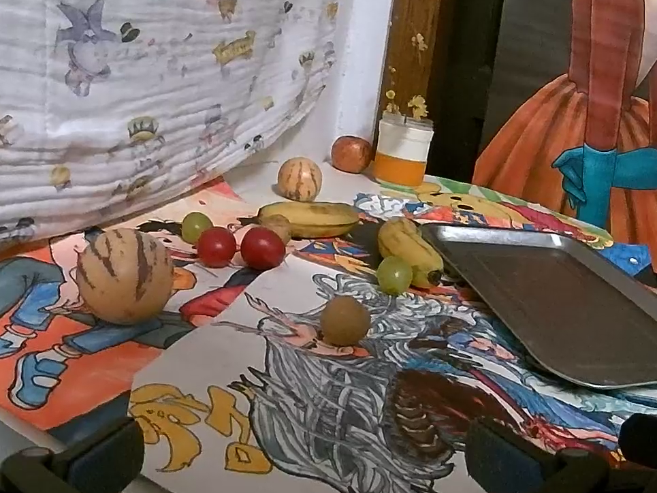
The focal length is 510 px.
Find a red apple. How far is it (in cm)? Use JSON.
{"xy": [351, 153], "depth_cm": 77.0}
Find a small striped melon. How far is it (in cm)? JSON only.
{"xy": [300, 179], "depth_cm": 56.1}
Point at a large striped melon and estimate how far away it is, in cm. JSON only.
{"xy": [124, 276], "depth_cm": 23.8}
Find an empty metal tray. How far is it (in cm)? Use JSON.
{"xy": [572, 305], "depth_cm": 38.6}
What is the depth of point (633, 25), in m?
0.740
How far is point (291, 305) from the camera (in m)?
0.312
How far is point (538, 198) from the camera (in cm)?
95.3
